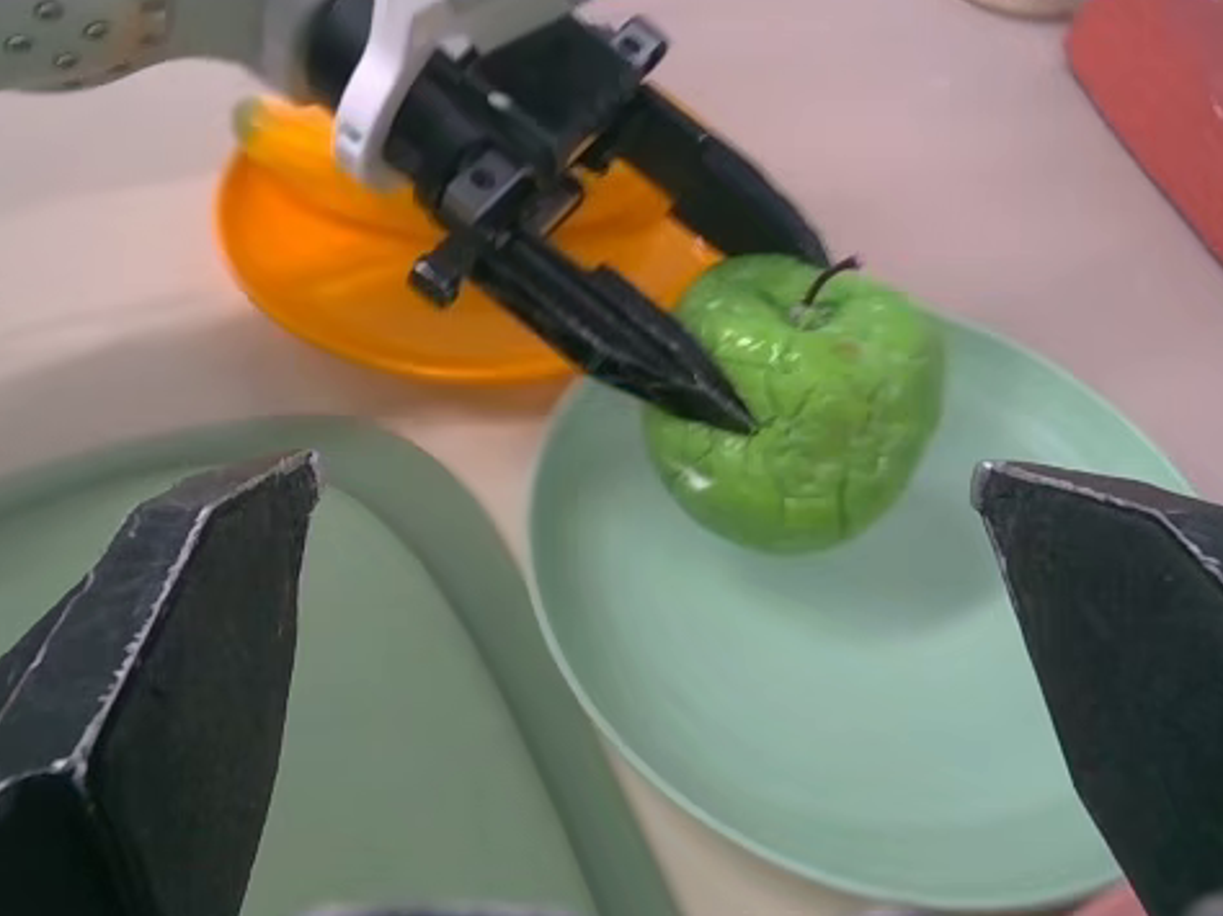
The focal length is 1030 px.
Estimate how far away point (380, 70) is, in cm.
22.8
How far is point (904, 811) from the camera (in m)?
0.23
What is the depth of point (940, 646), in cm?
26.2
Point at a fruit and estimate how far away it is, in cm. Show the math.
Pixel: (832, 359)
Endpoints: (755, 548), (834, 270)
Apparent span = √((834 - 755)² + (548 - 270)²) = 289 px
Physical span ≈ 7.3 cm
Distance from the camera = focal length · physical span / apparent span = 1030 · 7.3 / 289 = 26.0 cm
